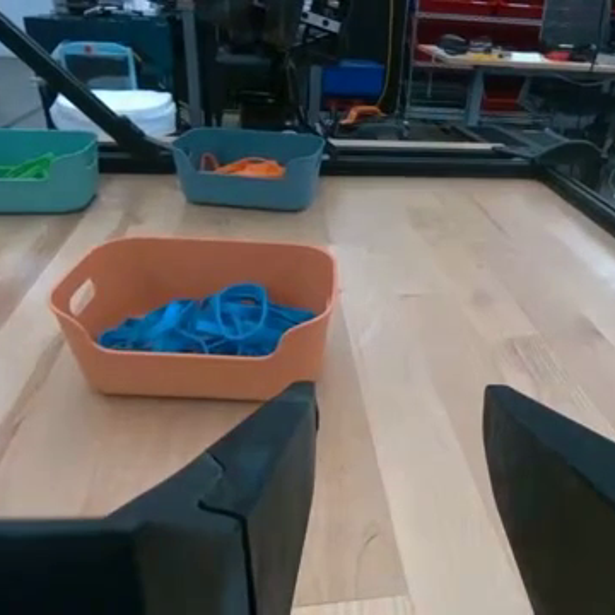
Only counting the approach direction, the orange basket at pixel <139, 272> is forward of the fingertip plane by 0.257 m.
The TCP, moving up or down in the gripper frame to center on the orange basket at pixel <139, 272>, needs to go 0.050 m down.
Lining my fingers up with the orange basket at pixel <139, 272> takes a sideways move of 0.152 m to the left.
